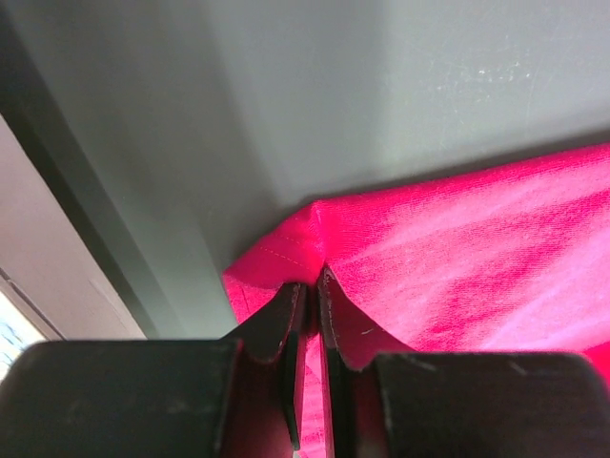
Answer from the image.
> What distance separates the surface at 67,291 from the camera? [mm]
Estimated at 101 mm.
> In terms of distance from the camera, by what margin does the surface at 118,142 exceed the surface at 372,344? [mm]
The surface at 118,142 is farther by 38 mm.
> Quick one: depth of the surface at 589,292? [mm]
Close to 153 mm.
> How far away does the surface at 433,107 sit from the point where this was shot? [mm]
I'd estimate 110 mm.
